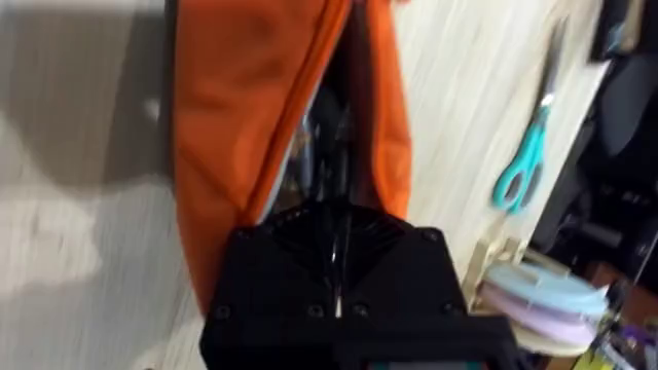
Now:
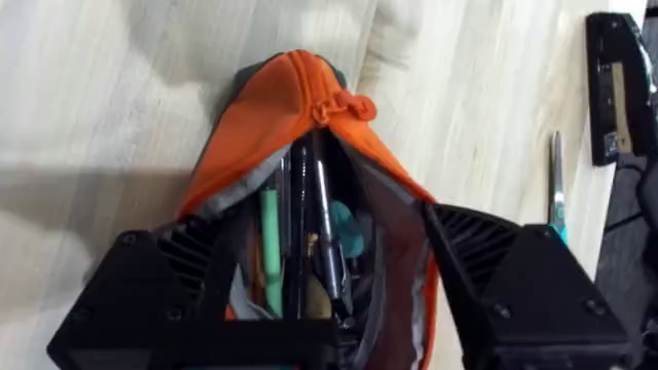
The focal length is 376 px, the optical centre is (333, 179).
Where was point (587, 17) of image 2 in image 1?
out of view
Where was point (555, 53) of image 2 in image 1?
out of view
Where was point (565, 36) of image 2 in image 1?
out of view
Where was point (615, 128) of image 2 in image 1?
[624, 20]
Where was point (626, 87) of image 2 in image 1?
out of view
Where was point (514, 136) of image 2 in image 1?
[521, 17]
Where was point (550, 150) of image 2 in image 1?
[552, 39]
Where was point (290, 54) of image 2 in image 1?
out of view
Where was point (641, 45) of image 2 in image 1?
out of view
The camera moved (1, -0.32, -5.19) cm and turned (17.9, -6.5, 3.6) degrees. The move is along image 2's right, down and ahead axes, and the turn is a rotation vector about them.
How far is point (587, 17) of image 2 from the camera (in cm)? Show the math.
Match in image 1: out of view, so can't triangulate
Depth ≈ 44.7 cm
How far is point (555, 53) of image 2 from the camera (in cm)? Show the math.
Match in image 1: out of view, so can't triangulate
Depth ≈ 42.3 cm
